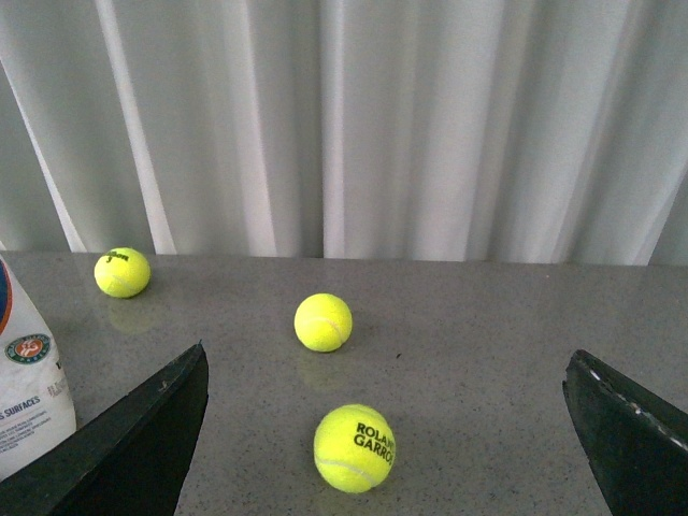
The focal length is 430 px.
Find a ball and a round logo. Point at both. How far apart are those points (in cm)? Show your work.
Ball: at (355, 446), depth ≈ 33.1 cm
Round logo: at (27, 349), depth ≈ 32.4 cm
Gap across the image ≈ 26.2 cm
Depth gap = 33.1 - 32.4 = 0.7 cm
Straight-line distance = √(gap across the image² + depth gap²) = √(26.2² + 0.7²) = 26.2 cm
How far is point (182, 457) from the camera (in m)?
0.088
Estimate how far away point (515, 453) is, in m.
0.393
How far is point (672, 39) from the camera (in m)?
0.551
